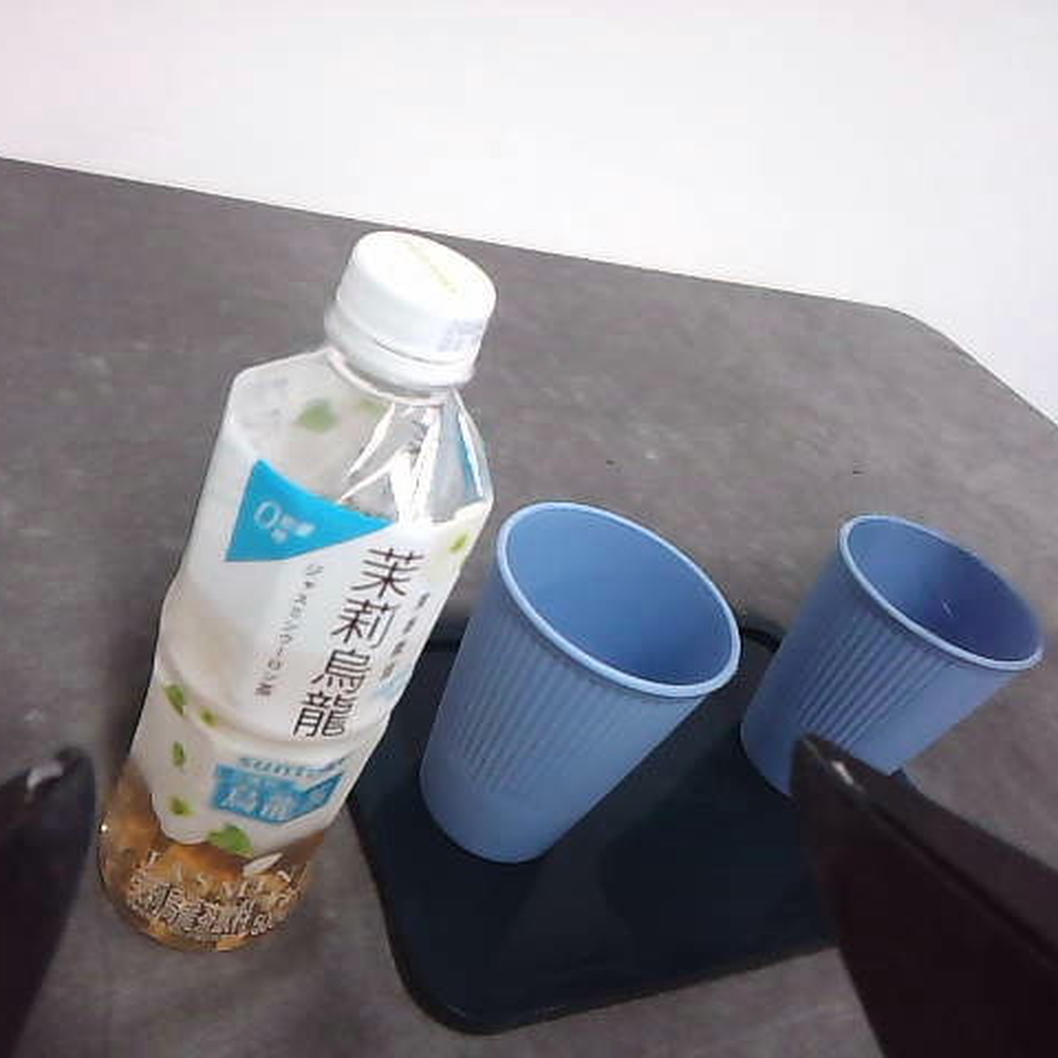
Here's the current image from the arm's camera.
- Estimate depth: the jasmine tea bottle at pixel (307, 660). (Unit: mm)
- It's roughly 222 millimetres from the lens.
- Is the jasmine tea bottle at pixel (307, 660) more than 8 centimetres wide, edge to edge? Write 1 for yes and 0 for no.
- 0
